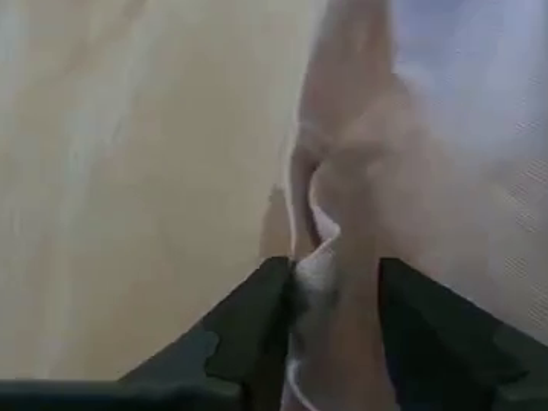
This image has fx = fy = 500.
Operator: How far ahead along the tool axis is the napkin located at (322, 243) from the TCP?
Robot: Estimated 0.7 centimetres.
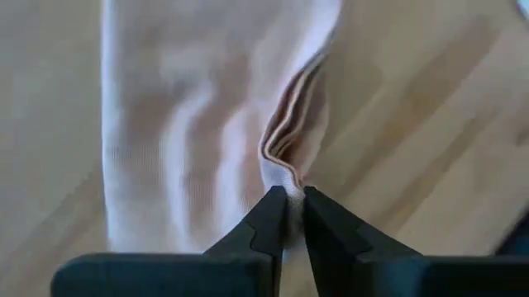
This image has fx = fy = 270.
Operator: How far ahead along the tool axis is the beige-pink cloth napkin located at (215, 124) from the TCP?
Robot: Estimated 4.2 centimetres.
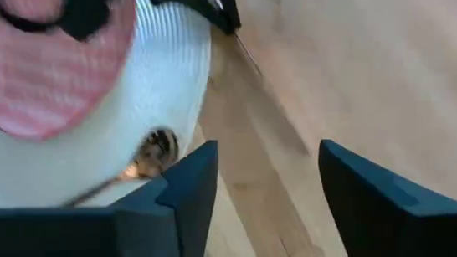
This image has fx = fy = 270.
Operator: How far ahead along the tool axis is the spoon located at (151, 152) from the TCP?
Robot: Estimated 11.8 centimetres.
